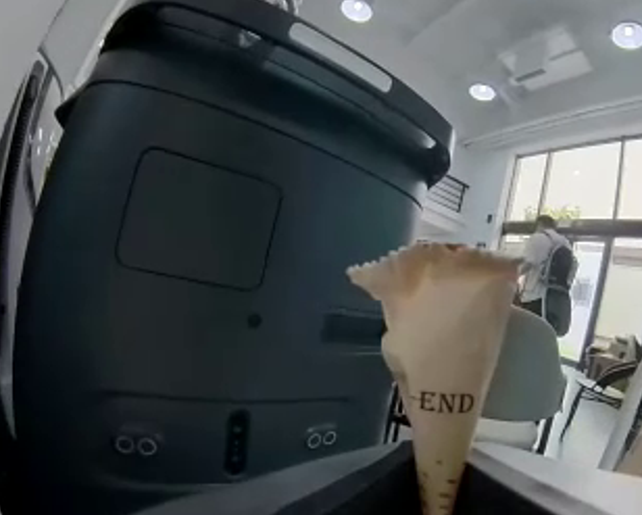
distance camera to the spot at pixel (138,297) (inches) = 13
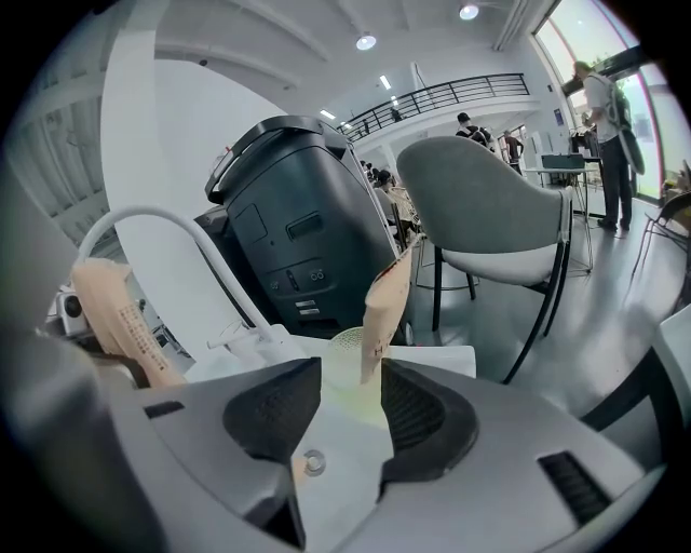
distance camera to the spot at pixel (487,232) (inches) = 11
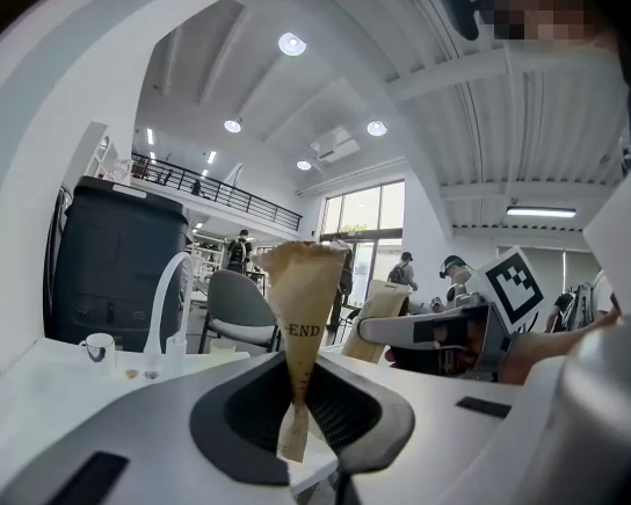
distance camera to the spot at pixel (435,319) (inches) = 6
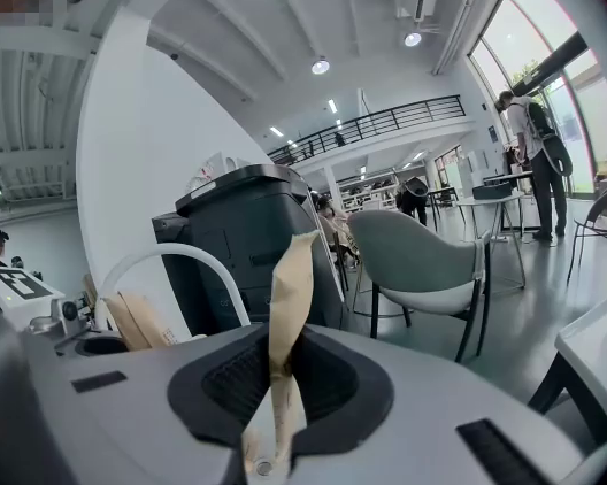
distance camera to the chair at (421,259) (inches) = 17
